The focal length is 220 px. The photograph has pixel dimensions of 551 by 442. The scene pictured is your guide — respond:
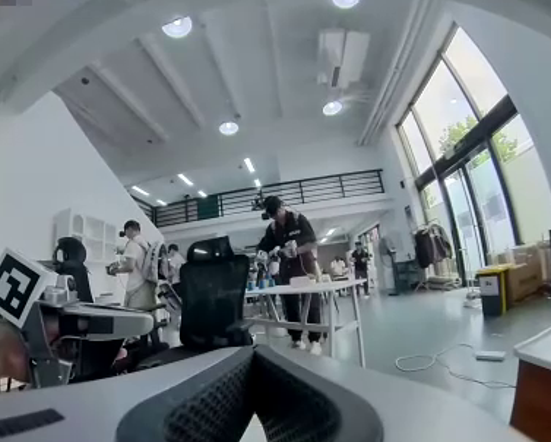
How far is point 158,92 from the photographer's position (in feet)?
18.136

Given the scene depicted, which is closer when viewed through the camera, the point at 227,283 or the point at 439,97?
the point at 227,283

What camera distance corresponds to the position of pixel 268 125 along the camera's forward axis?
286.30 inches

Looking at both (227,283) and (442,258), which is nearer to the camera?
(227,283)

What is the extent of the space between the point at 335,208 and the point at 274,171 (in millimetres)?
2404

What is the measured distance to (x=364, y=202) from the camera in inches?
261.39

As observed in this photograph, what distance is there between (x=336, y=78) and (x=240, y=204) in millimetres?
4588

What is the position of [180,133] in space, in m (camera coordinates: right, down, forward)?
(-3.367, -3.199, 7.306)

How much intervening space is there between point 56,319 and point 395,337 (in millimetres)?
2781

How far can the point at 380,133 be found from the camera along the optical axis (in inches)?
252.99

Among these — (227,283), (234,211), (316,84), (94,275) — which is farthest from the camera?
(234,211)

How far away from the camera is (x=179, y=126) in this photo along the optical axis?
6.986 metres

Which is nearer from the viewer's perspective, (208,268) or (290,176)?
(208,268)

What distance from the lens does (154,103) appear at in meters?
5.811

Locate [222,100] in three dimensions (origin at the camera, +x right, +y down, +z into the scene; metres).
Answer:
(-1.571, -3.785, 6.344)

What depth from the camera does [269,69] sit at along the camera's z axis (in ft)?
17.859

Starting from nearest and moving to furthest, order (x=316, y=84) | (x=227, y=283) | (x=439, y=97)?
(x=227, y=283)
(x=439, y=97)
(x=316, y=84)

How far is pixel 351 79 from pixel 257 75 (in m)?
2.497

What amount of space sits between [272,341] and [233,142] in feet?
21.440

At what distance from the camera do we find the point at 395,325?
100.19 inches

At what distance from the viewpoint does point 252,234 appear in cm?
710.5

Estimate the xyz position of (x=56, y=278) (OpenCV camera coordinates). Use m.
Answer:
(-0.272, 0.068, 0.193)

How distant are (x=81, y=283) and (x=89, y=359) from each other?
1.048 m
